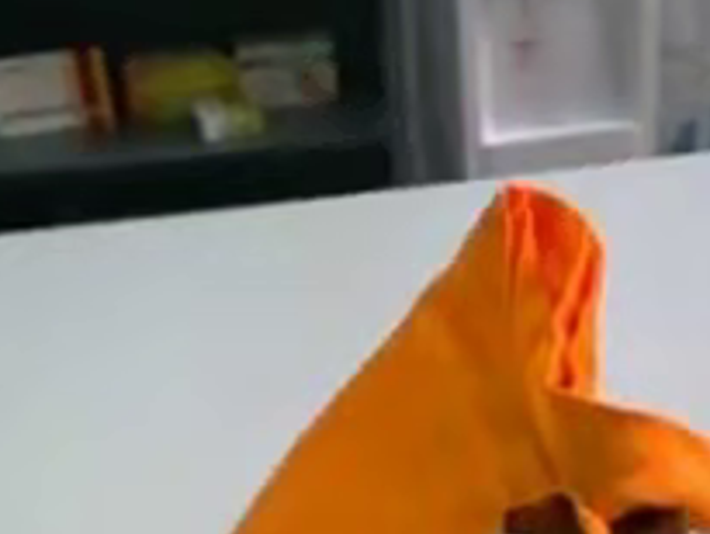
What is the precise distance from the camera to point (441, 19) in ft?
5.211

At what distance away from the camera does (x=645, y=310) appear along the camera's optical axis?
0.503 meters

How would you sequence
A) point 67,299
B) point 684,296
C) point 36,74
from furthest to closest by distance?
1. point 36,74
2. point 67,299
3. point 684,296

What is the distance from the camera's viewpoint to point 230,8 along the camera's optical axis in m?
1.807

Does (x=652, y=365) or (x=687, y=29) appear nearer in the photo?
(x=652, y=365)

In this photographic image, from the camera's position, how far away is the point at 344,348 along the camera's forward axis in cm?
49.8

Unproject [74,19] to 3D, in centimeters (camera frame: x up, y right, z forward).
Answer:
(37.3, -41.4, 179.2)

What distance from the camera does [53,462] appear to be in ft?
1.461

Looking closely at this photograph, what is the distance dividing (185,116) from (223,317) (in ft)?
4.211

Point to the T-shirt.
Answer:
[559,431]

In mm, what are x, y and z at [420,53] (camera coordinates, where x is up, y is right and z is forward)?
(318, 102, 1710)

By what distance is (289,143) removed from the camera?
1.645 m

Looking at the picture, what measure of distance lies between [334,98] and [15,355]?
4.295 ft

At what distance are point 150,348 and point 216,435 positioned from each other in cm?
7.8

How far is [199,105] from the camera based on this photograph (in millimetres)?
1727

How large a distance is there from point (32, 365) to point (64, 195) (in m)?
1.441

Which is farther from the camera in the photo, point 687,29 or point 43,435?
point 687,29

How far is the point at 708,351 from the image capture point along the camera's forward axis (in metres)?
0.466
